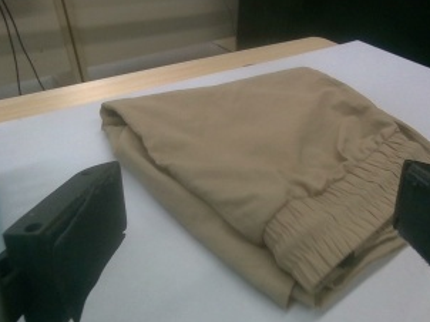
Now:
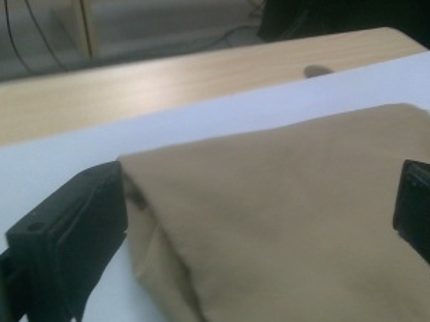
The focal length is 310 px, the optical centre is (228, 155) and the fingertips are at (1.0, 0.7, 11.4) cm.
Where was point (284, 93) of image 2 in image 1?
[222, 75]
